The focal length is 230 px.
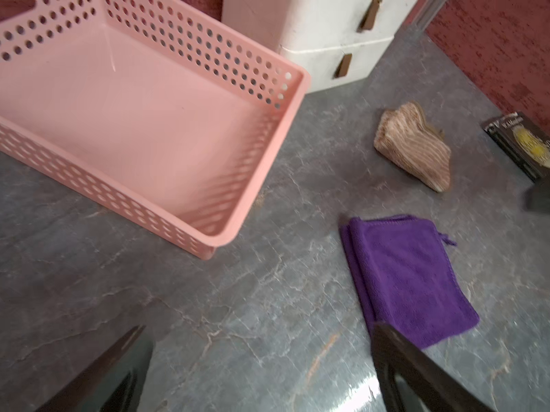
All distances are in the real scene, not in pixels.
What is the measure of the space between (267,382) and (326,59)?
415 millimetres

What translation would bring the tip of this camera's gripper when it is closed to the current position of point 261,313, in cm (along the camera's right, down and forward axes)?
(-0.9, 5.5, 14.4)

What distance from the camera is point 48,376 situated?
171 mm

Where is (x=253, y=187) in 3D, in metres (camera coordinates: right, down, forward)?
(-0.020, -0.016, 0.204)

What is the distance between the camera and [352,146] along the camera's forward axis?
395mm

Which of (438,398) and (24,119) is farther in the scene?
(24,119)

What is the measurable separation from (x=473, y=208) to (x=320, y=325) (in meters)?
0.357

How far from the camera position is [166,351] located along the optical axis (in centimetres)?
20.1

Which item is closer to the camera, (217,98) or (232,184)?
(232,184)

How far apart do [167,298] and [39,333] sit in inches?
3.90

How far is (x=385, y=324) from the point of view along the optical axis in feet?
0.304

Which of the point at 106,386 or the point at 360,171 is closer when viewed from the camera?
the point at 106,386

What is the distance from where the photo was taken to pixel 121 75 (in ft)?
1.012

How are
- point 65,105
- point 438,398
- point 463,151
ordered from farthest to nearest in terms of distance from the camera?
point 463,151 > point 65,105 > point 438,398

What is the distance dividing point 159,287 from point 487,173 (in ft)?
1.981

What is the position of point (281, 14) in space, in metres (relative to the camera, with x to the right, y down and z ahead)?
(0.008, -0.234, 0.300)

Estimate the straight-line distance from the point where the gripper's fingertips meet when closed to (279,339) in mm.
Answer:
159

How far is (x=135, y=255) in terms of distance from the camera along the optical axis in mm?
225

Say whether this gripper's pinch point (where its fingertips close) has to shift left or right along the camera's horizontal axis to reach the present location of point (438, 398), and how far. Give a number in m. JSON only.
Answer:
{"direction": "right", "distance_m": 0.049}

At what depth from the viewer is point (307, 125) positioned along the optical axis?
1.258ft

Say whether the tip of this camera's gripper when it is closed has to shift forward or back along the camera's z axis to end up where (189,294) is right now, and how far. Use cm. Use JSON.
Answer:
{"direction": "forward", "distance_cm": 13.0}

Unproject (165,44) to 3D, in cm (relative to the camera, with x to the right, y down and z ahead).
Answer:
(-16.6, -22.9, 33.8)

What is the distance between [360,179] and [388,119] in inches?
5.46

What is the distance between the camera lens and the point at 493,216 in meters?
0.425

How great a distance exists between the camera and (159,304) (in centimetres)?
21.5

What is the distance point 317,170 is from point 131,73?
29.7 centimetres

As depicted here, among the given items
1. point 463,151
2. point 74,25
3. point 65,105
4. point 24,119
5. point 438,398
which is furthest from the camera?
point 463,151
